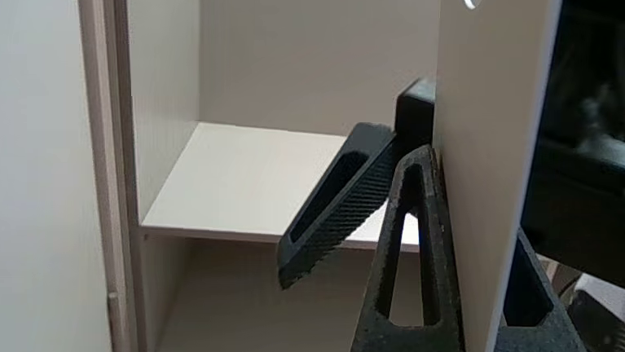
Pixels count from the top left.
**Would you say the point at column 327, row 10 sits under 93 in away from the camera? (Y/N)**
Y

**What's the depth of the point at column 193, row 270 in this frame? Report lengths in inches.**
It's 53.4 in away.

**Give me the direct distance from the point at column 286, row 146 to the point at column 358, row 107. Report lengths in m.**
0.185 m

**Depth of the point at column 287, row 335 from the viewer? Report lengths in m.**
Approximately 1.215 m.

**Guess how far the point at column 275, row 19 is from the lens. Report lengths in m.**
Its depth is about 1.115 m.

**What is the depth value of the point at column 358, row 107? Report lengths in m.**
The camera is 1.212 m from the point at column 358, row 107.

